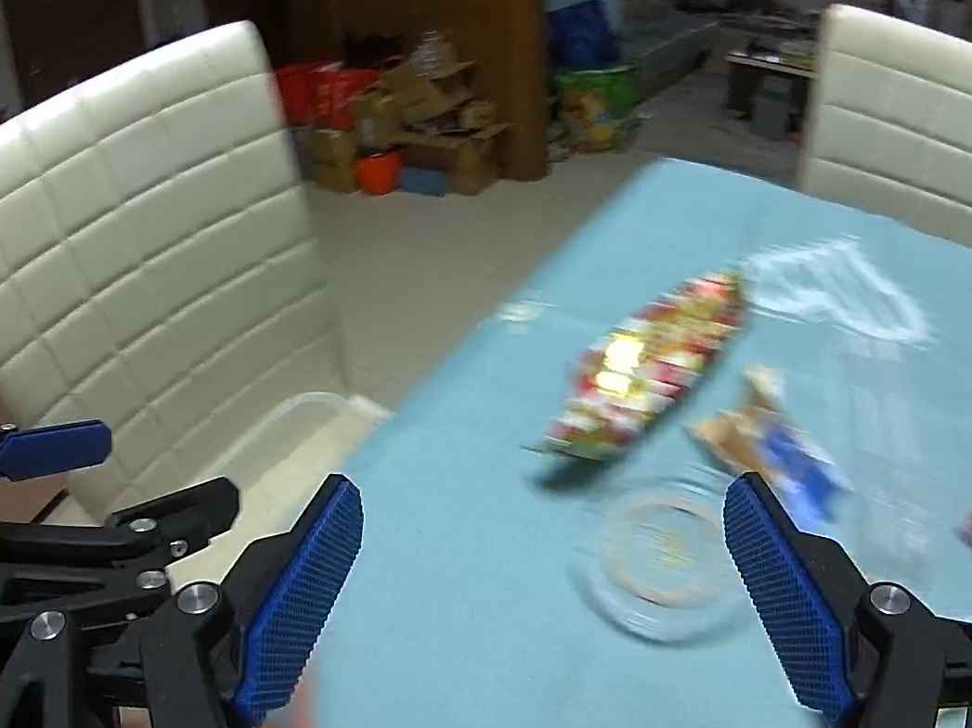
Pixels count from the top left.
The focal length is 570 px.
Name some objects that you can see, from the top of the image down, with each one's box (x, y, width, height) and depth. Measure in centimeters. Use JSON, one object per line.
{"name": "clear plastic bottle", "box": [409, 31, 35, 47], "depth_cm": 202.6}
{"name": "cardboard box", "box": [382, 61, 90, 64], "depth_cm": 207.5}
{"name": "green bag", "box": [554, 65, 85, 55], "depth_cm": 243.1}
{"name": "cardboard box", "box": [347, 87, 55, 62], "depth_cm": 213.6}
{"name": "cardboard box", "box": [459, 100, 38, 30], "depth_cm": 214.8}
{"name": "cardboard box", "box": [400, 124, 110, 72], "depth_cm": 216.8}
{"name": "cardboard box", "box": [305, 128, 52, 41], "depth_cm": 227.6}
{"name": "orange bucket", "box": [355, 151, 47, 45], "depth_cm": 225.9}
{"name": "cardboard box", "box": [309, 161, 49, 32], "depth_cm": 231.3}
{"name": "clear glass plate", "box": [573, 470, 173, 173], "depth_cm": 23.7}

